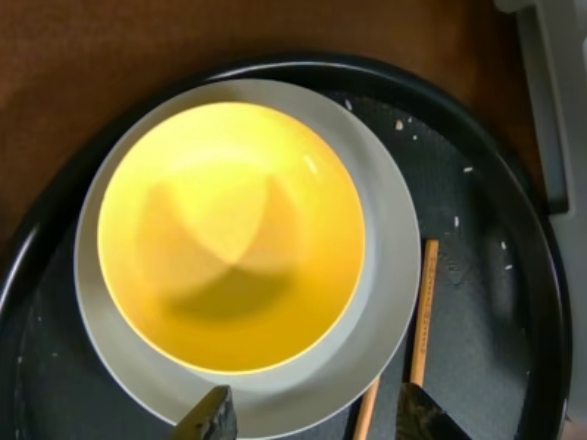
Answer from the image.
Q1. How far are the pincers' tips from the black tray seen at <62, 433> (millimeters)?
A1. 187 millimeters

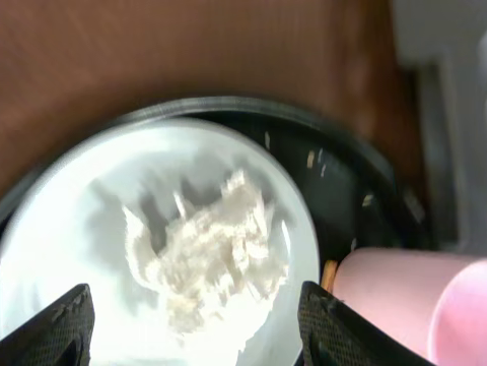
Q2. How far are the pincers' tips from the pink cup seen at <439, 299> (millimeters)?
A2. 141 millimeters

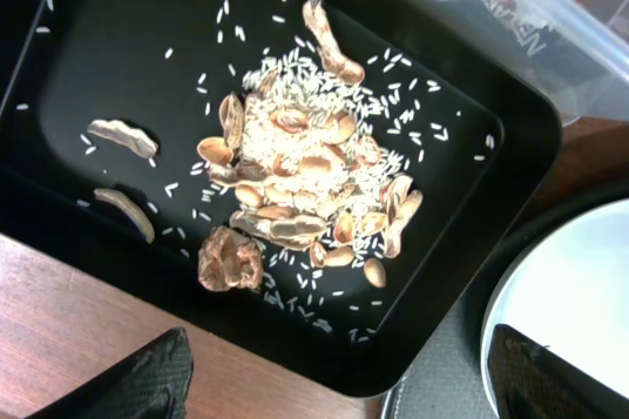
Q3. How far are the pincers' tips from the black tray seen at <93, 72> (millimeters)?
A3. 199 millimeters

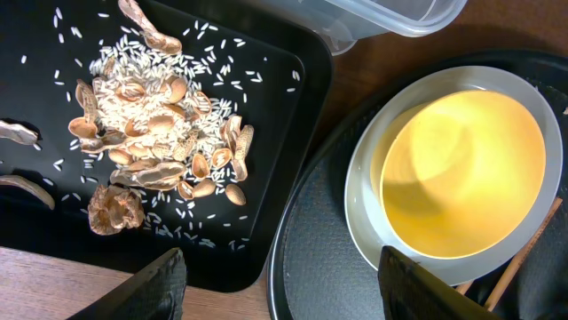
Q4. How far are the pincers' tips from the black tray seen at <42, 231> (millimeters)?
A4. 199 millimeters

